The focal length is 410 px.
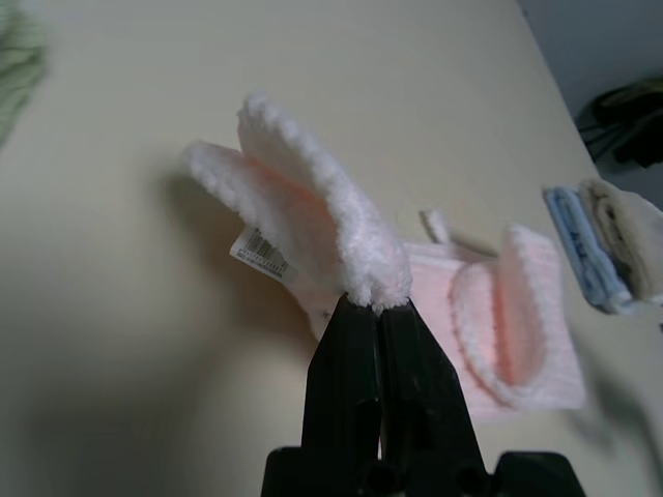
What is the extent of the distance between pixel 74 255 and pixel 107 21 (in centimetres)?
13.6

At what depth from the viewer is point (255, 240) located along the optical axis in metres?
0.15

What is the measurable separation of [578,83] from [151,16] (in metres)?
2.07

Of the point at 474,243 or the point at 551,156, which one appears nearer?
the point at 474,243

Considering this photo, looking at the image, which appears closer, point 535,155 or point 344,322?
point 344,322

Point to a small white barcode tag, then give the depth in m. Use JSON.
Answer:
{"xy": [260, 254], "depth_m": 0.156}

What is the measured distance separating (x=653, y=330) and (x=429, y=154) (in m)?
0.46

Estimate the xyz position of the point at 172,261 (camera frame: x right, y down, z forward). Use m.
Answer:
(-0.071, 0.003, 0.183)

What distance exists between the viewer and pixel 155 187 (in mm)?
193

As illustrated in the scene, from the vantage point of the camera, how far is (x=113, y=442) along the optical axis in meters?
0.14

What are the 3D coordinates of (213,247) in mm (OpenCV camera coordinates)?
(-57, -3, 199)

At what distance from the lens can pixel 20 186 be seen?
15.8cm

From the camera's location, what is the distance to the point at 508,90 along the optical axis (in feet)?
1.98

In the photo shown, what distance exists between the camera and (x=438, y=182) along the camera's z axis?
1.186ft

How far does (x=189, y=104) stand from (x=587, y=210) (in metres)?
0.47

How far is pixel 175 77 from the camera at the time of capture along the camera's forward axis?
226 millimetres

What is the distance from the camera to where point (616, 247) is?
1.523ft

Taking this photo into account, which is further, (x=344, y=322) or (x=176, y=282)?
(x=176, y=282)
